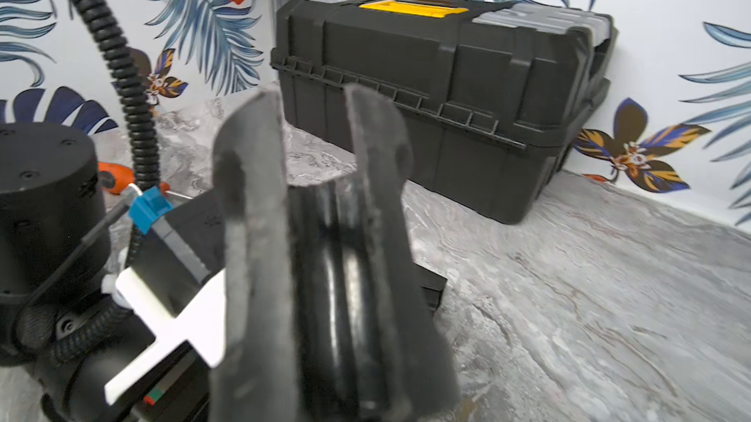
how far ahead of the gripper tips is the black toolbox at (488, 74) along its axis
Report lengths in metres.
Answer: about 0.278 m
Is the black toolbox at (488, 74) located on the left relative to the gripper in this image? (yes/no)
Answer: no
